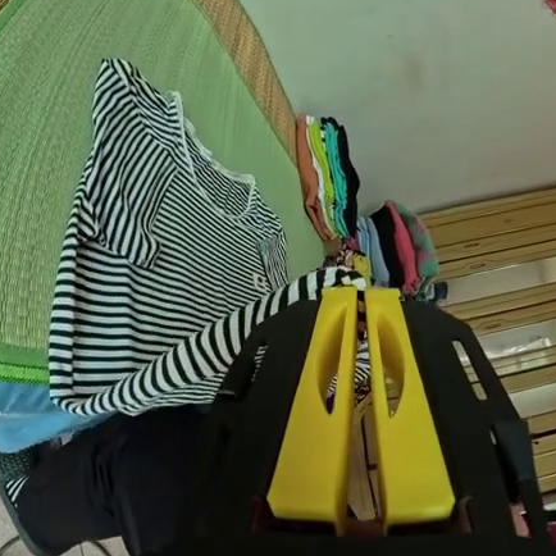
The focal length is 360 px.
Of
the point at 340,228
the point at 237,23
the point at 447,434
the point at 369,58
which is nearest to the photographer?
the point at 447,434

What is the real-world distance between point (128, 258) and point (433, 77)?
4.466 feet

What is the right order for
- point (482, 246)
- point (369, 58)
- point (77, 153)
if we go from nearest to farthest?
1. point (77, 153)
2. point (369, 58)
3. point (482, 246)

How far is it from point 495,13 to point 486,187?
1.334 m

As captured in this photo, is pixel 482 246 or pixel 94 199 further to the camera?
pixel 482 246

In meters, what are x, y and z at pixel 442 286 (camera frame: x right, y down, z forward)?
(1.031, 0.043, 2.097)

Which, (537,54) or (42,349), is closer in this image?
(42,349)

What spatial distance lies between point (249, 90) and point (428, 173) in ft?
4.353

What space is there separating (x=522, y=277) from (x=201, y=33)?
2.138 metres

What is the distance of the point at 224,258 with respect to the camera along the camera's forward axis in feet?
2.118

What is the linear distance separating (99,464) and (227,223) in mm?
464

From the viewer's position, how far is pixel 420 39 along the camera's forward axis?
1046 millimetres

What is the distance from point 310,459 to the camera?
68 mm

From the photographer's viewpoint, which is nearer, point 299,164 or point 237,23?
point 237,23

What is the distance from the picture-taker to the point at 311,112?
142.5 cm

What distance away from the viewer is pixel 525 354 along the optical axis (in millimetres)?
1767

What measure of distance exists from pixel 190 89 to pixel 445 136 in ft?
4.557

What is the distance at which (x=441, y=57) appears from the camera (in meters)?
1.111

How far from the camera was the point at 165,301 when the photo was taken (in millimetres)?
460

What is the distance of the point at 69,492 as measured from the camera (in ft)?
1.287

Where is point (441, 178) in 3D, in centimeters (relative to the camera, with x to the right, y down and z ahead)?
(94.2, -60.6, 193.1)

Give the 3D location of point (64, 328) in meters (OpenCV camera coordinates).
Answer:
(-0.192, 0.041, 0.295)

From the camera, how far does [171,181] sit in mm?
528
